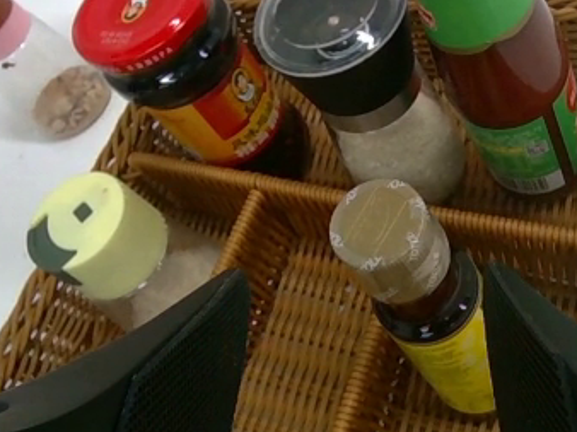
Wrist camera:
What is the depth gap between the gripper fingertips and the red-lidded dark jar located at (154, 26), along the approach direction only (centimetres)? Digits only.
15.4

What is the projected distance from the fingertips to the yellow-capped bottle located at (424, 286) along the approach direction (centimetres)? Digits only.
2.1

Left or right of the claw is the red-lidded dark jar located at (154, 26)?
left

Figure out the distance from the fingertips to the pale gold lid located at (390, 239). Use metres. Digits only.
0.032

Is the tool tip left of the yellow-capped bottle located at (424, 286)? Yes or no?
yes

